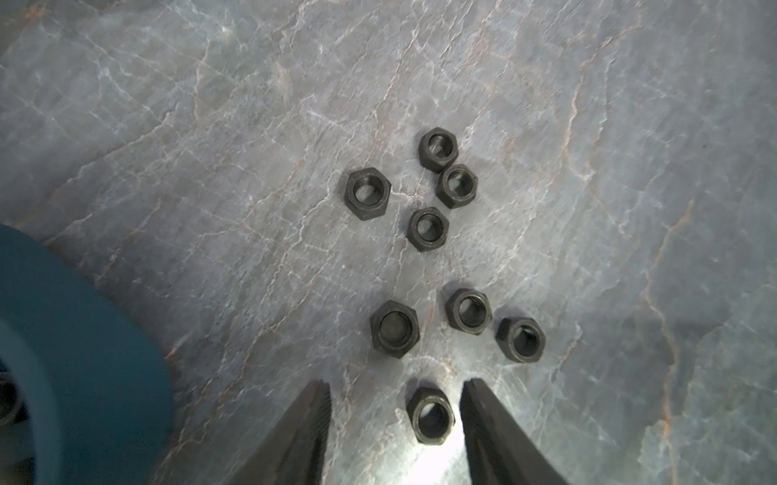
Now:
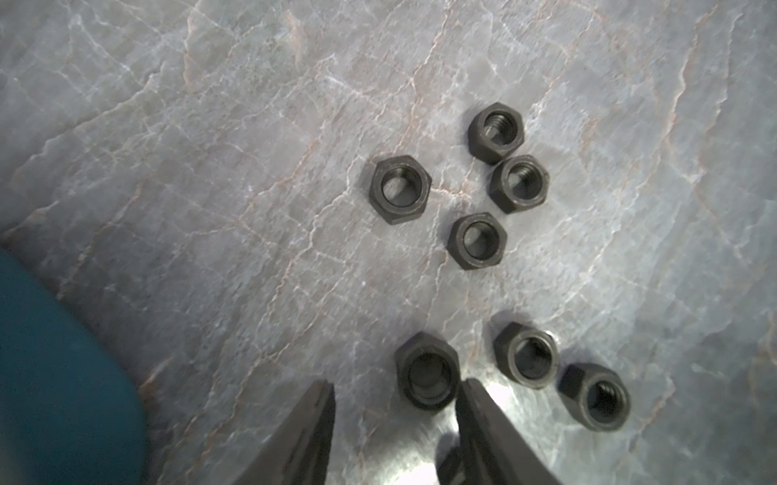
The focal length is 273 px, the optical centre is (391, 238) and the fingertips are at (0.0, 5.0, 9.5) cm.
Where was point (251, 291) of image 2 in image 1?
[254, 277]
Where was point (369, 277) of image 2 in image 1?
[347, 261]
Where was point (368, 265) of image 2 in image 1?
[346, 252]
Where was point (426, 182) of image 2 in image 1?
[387, 186]
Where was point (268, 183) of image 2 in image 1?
[264, 193]
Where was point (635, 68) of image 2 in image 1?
[540, 99]
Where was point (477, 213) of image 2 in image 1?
[426, 208]
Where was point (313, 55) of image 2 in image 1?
[297, 95]
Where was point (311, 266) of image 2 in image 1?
[301, 256]
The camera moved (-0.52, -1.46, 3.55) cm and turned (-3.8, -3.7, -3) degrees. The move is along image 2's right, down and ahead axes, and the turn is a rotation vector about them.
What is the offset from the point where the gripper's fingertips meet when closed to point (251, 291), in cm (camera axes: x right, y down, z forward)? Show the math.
In image 1: (254, 277)
Lens distortion: small
Without the rotation = (254, 277) rotated by (3.8, 3.7, 3) degrees = (275, 251)
Parallax in y = 251 − 291 = -40 px
Pixels from centre = 251 − 238 = 13 px
Depth = (focal length × move down − pixels from centre × move ahead) ÷ parallax = (273 × (-1.46) − 13 × 3.55) ÷ (-40) = (-398.58 − 46.15) ÷ (-40) = -444.73 ÷ (-40) = 11.1 cm
Right of the camera ≈ -5.7 cm
Down from the camera ≈ 2.0 cm
From the fingertips = (right, down, depth) − fingertips = (-5.7, 2.0, 11.1) − (0.0, 5.0, 9.5) = (-5.7, -3.0, 1.6) cm
Is that point where the fingertips would close? no
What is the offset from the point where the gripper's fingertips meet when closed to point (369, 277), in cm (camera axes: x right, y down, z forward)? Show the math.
In image 1: (347, 261)
Lens distortion: small
Without the rotation = (347, 261) rotated by (3.8, 3.7, 3) degrees = (364, 241)
Parallax in y = 241 − 277 = -36 px
Pixels from centre = 241 − 238 = 3 px
Depth = (focal length × move down − pixels from centre × move ahead) ÷ parallax = (273 × (-1.46) − 3 × 3.55) ÷ (-36) = (-398.58 − 10.65) ÷ (-36) = -409.23 ÷ (-36) = 11.4 cm
Right of the camera = (x − centre x) × depth ÷ focal length = (369 − 391) × 11.4 ÷ 273 = -0.9 cm
Down from the camera = (y − centre y) × depth ÷ focal length = (277 − 238) × 11.4 ÷ 273 = 1.6 cm
From the fingertips = (right, down, depth) − fingertips = (-0.9, 1.6, 11.4) − (0.0, 5.0, 9.5) = (-0.9, -3.4, 1.9) cm
Is that point where the fingertips would close? no
